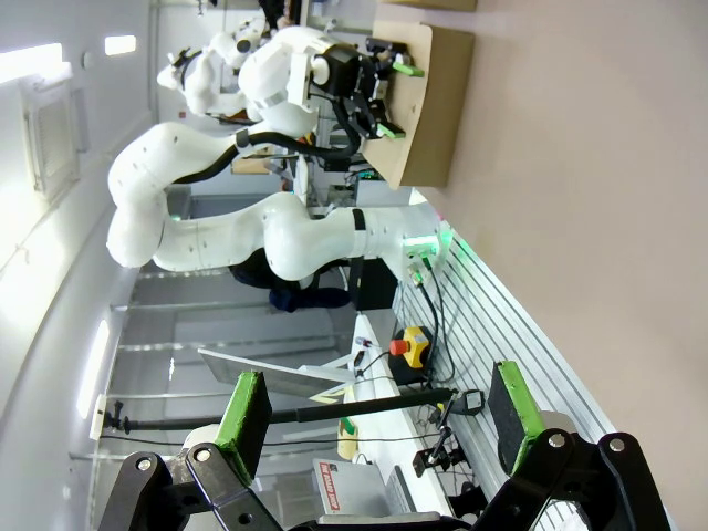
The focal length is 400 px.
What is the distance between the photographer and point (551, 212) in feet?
1.26

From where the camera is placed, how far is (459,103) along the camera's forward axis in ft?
1.72

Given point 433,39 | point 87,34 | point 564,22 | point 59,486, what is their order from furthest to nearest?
point 87,34, point 59,486, point 433,39, point 564,22

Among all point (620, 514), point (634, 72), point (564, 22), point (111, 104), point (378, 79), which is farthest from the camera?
point (111, 104)

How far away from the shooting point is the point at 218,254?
797 millimetres

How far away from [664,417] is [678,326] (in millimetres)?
77

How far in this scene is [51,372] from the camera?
2.24 metres

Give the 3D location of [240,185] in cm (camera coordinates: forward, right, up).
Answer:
(494.7, -143.3, 113.3)

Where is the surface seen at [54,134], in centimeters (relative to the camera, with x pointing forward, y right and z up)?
(223.2, -216.5, 101.4)

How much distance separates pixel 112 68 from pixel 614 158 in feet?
14.26

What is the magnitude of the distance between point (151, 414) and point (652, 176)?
3.73m

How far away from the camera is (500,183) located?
0.47 m

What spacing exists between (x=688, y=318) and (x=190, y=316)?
4.31 metres

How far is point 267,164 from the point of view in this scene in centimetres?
277.4

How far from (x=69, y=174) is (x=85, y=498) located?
2.43 metres

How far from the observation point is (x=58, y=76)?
2.11m

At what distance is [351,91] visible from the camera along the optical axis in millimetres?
561

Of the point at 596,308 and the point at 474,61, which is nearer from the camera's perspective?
the point at 596,308

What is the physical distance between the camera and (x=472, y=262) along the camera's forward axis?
0.78 m

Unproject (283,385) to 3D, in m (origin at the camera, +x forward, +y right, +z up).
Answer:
(0.918, -0.162, -0.264)

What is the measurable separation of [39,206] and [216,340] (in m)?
2.22

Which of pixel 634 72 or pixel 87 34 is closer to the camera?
pixel 634 72

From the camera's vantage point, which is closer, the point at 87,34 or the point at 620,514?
the point at 620,514
